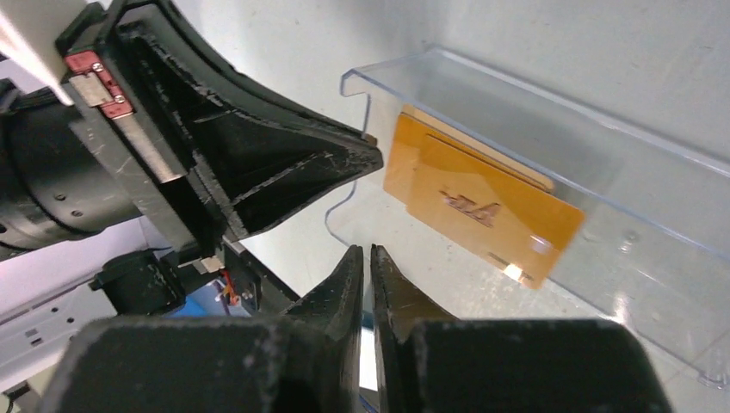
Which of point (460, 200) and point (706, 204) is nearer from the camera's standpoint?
point (706, 204)

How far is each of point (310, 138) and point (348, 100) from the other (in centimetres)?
8.6

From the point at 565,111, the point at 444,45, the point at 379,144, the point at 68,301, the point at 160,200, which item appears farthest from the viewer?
the point at 68,301

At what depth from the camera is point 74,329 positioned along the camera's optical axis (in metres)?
0.374

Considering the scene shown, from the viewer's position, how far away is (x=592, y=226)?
0.176m

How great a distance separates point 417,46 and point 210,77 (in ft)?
0.366

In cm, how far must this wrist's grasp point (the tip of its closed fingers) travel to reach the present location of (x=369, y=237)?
14.1

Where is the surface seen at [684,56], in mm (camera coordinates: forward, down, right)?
(130, -54, 113)

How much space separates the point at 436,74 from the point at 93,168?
0.523ft

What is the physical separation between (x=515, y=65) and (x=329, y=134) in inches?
3.57

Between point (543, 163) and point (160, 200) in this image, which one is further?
point (543, 163)

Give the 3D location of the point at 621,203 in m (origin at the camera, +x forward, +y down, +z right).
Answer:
(0.164, -0.002, 0.113)

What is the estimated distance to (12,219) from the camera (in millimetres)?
136

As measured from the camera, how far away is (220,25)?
29.9cm

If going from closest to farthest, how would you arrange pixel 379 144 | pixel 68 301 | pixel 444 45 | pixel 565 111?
1. pixel 565 111
2. pixel 444 45
3. pixel 379 144
4. pixel 68 301

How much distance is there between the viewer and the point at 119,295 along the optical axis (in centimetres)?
41.2

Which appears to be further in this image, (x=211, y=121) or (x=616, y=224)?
(x=616, y=224)

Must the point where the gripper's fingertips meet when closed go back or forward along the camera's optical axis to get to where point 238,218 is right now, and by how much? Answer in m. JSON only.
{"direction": "forward", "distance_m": 0.020}

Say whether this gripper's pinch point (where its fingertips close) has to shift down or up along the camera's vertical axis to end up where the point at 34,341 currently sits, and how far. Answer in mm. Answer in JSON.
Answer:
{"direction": "down", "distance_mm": 111}

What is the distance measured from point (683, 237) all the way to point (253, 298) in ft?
1.493

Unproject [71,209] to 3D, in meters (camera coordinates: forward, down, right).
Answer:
(0.141, 0.000, -0.114)

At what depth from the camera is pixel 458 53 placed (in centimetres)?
18.3

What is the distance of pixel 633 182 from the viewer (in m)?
0.157

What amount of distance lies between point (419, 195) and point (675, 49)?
0.128m

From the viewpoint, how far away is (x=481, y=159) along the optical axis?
181 millimetres

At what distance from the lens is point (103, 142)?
11.8 cm

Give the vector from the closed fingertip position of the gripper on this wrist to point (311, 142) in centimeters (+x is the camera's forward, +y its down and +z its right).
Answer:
(2.1, -4.7, -2.6)
